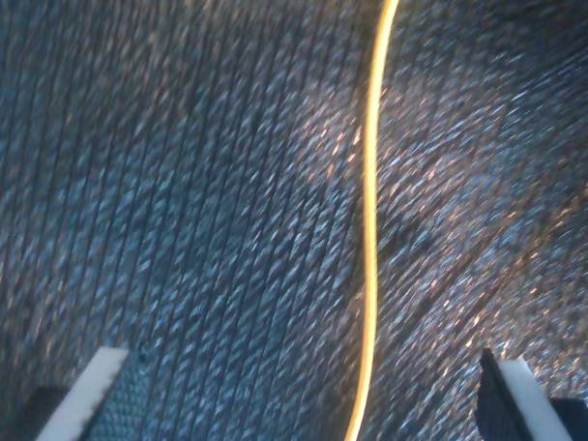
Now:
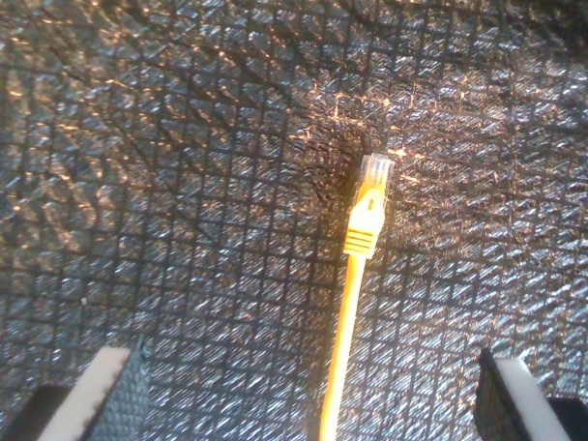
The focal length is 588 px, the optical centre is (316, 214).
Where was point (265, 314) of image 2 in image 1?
out of view
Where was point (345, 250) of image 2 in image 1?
out of view
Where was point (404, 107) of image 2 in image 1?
out of view
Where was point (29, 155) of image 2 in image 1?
out of view
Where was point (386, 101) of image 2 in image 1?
out of view
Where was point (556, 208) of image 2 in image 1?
out of view
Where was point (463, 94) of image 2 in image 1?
out of view
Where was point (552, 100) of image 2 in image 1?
out of view
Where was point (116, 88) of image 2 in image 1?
out of view
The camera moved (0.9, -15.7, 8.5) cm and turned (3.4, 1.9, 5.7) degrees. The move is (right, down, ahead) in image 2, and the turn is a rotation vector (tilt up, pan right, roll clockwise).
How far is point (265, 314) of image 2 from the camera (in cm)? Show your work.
Match in image 1: out of view, so can't triangulate
Estimated depth ≈ 22.3 cm
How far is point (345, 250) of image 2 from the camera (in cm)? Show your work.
Match in image 1: out of view, so can't triangulate
Estimated depth ≈ 21.3 cm
